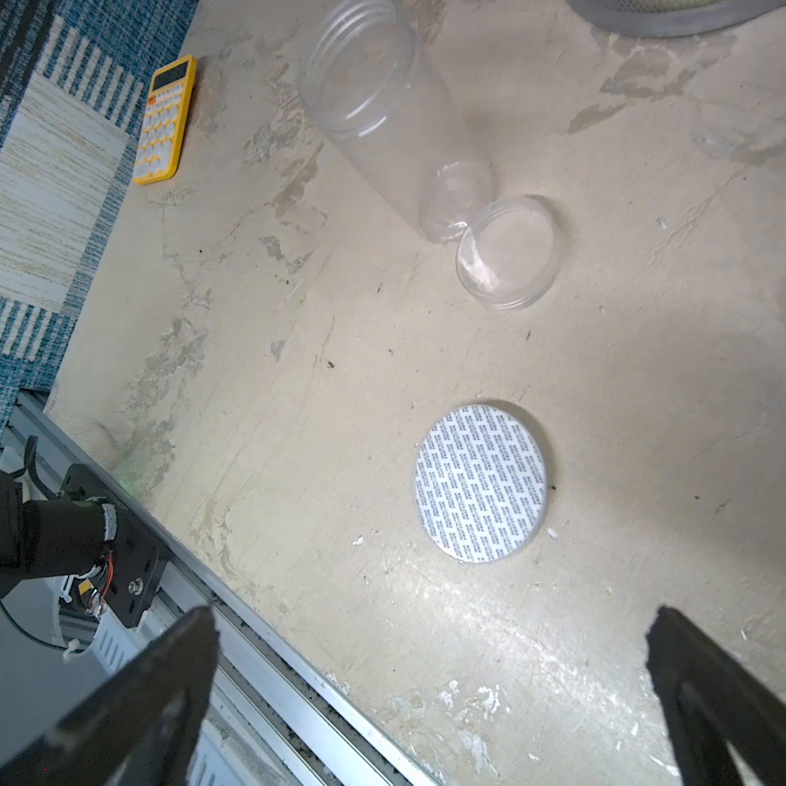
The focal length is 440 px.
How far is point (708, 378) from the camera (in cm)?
21.8
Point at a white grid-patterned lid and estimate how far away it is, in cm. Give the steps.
Pixel: (484, 483)
Endpoints: (415, 496), (546, 470)
Span in pixels = √((546 - 415)² + (496 - 470)²) = 134 px
Physical span ≈ 8.2 cm
Distance from the camera = focal length × physical span / span in pixels = 440 × 8.2 / 134 = 26.9 cm
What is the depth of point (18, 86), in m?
0.524
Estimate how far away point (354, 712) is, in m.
0.276
